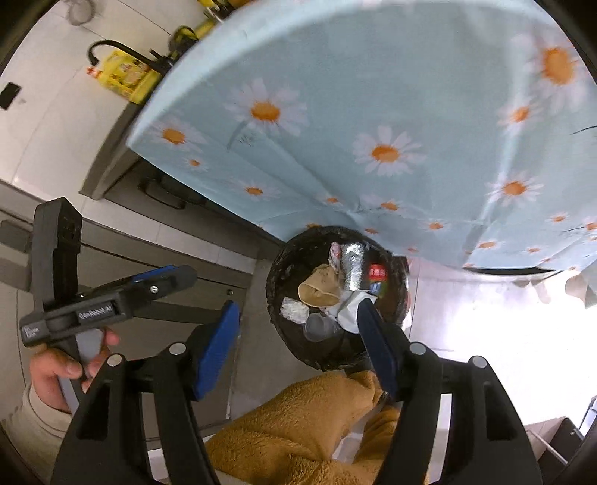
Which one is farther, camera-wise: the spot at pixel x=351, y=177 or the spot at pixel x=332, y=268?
the spot at pixel x=332, y=268
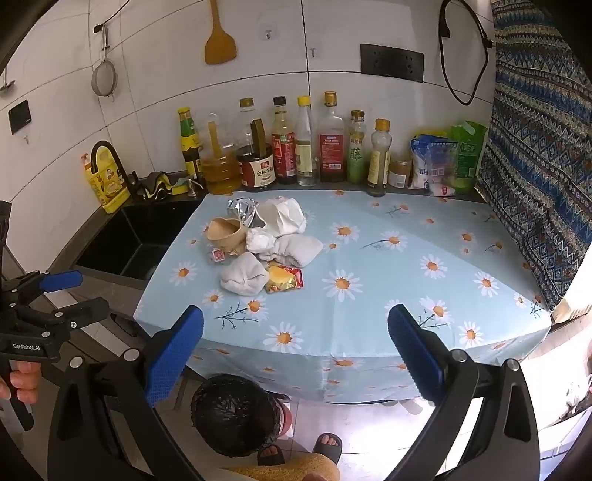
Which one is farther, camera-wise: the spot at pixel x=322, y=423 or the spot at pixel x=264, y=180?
the spot at pixel x=322, y=423
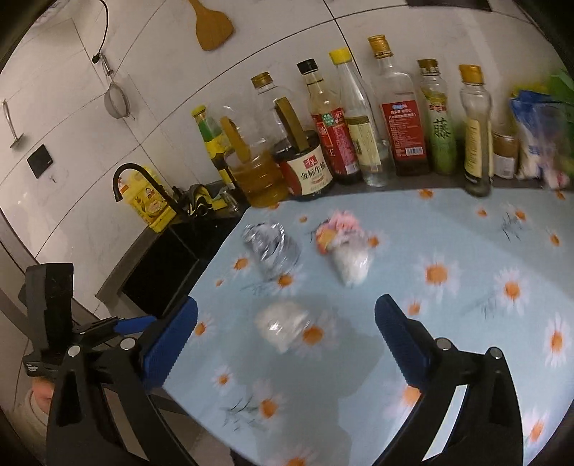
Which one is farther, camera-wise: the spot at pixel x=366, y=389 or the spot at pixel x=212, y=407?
the spot at pixel x=212, y=407
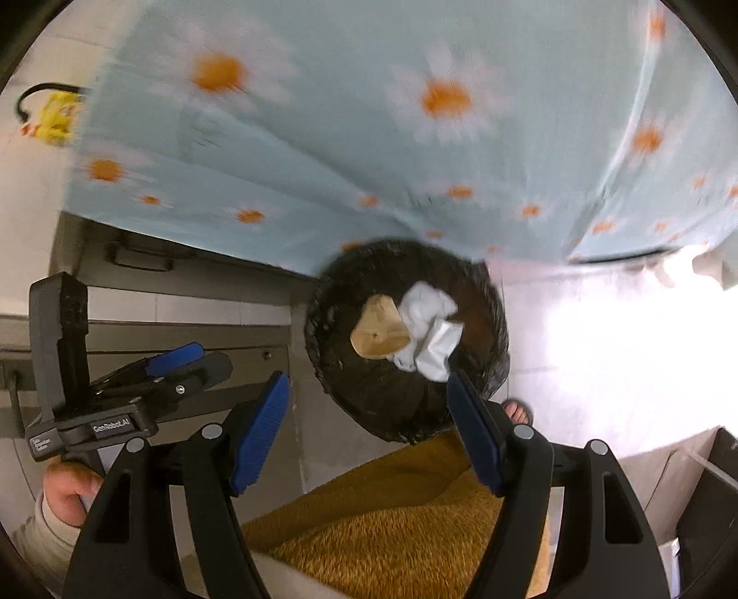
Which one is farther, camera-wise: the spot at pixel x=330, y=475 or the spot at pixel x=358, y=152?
the spot at pixel x=330, y=475
